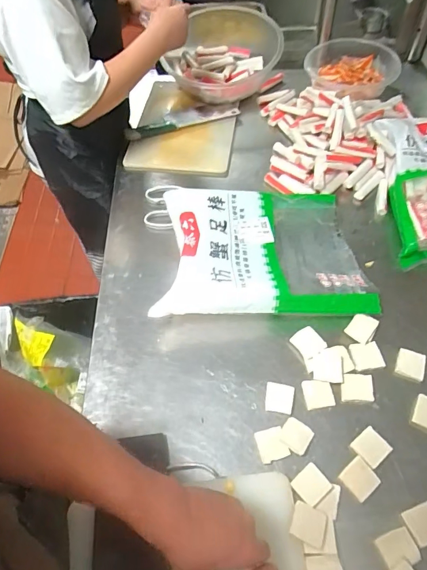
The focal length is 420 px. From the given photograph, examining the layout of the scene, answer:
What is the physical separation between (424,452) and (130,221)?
65.9 cm

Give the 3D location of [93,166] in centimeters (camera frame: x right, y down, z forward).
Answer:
(-27.5, -27.2, 96.2)

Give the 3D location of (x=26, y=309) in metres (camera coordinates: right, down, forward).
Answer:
(-0.460, 0.060, 1.030)

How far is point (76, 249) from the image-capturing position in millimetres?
1877

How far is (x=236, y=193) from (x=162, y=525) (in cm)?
55.6

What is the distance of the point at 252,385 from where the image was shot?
0.658m

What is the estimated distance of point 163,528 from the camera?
390 mm

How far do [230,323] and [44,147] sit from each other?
0.595 metres

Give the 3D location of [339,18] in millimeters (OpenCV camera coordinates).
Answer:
(471, -997, 1573)

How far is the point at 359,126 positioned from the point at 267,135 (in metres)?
0.211

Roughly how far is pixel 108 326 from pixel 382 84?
0.881 m

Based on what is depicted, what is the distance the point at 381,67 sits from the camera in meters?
1.100

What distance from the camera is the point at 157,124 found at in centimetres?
102.4

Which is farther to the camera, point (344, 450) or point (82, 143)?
point (82, 143)

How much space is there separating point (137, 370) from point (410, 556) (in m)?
0.445

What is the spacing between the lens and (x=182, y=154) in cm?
96.0

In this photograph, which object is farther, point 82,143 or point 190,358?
point 82,143

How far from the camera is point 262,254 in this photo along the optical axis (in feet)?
2.426

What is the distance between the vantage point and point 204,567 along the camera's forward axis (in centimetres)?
40.6

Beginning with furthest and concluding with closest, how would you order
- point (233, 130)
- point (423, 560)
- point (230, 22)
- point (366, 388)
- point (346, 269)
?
point (230, 22)
point (233, 130)
point (346, 269)
point (366, 388)
point (423, 560)

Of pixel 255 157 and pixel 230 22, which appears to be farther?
pixel 230 22

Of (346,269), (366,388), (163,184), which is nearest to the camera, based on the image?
(366,388)

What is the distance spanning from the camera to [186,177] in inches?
36.75
